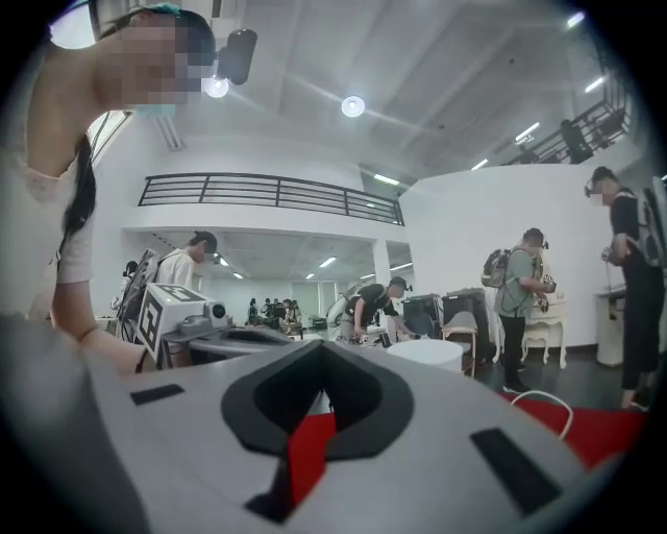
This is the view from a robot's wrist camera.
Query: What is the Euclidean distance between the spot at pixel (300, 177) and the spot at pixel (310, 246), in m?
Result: 1.57 m.
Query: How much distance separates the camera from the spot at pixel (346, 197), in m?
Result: 3.30 m.
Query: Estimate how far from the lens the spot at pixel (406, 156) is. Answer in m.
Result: 4.55 m.
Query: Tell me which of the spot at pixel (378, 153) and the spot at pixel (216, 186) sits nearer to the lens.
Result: The spot at pixel (216, 186).
